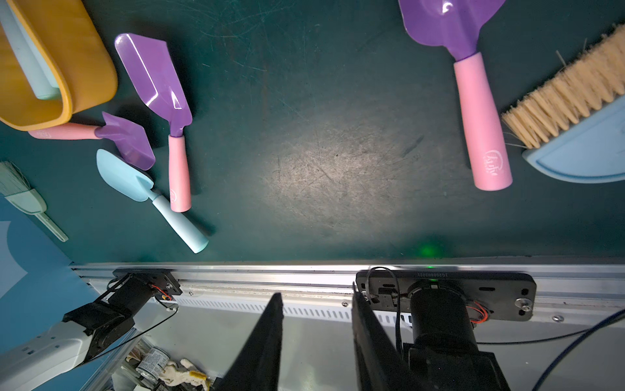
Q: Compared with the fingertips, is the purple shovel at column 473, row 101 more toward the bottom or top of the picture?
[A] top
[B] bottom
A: A
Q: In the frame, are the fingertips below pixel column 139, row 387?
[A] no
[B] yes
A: A
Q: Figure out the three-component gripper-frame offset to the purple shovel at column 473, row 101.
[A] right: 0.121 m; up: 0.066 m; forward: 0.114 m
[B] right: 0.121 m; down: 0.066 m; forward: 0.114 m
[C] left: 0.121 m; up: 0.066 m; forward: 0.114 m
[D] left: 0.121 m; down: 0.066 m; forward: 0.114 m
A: A
